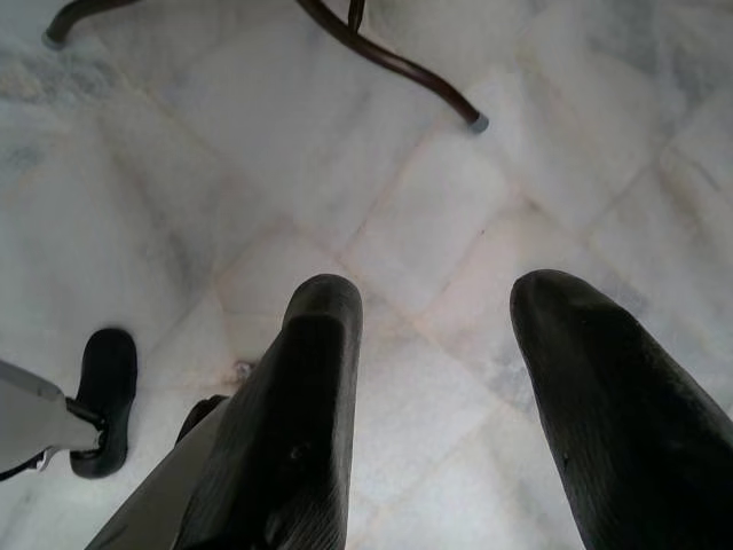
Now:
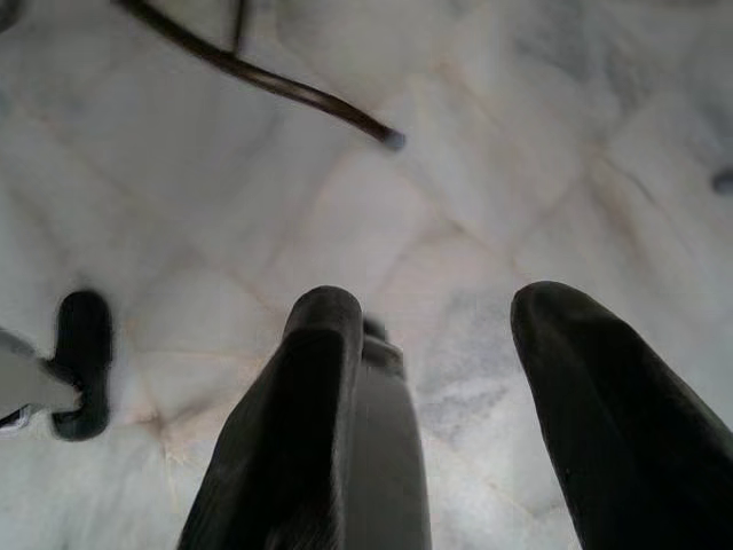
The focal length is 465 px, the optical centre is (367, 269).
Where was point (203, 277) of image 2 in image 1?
[292, 244]
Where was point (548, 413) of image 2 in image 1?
on the gripper
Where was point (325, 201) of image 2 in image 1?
[411, 176]
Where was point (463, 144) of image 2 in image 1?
[540, 129]
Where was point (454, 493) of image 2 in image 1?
[529, 464]
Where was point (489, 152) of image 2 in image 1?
[564, 138]
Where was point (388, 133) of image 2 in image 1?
[475, 113]
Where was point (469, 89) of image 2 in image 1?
[545, 79]
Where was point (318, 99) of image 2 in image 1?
[418, 75]
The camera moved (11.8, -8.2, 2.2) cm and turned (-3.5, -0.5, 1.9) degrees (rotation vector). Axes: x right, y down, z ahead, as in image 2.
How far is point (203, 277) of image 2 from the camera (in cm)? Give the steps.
Match in image 1: (292, 244)
Lens distortion: small
Corrected for the turn = (292, 244) rotated by (3.5, 0.5, -1.9) degrees = (295, 218)
Shift in x = 295 - 203 = 92 px
Pixels from centre = 295 - 367 = -72 px
Depth = (focal length × move right - pixels from centre × move ahead) / shift = (465 × 11.8 - (-72) × 2.2) / 92 = (5487 - (-158.4)) / 92 = 5645.4 / 92 = 61.4 cm
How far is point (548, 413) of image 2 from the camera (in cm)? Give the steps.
Match in image 1: it moves with the camera, so can't triangulate
Depth ≈ 8.4 cm
